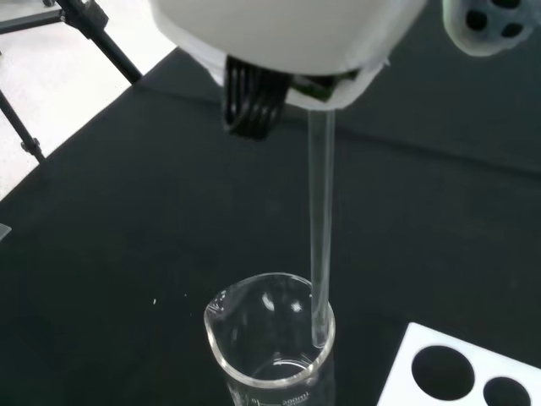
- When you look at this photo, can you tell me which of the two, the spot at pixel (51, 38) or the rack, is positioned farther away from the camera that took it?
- The spot at pixel (51, 38)
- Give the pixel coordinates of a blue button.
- Not visible
